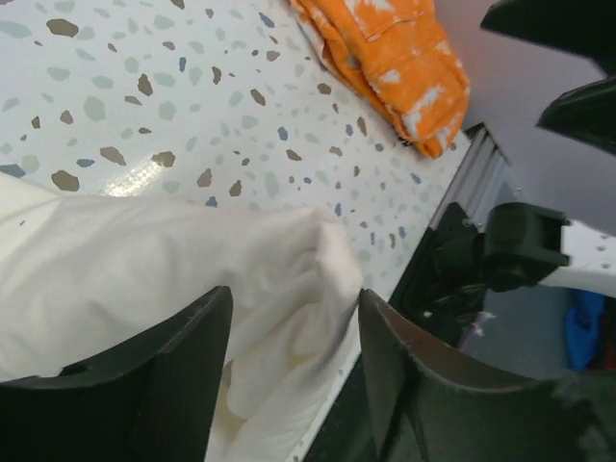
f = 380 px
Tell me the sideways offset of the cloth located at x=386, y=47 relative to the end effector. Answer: Should be 3.9 in to the right.
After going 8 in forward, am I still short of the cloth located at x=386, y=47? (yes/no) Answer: Yes
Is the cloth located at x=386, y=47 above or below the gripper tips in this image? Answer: In the image, the cloth located at x=386, y=47 is above the gripper tips.
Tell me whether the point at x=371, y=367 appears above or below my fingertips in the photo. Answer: In the photo, the point at x=371, y=367 is below the fingertips.
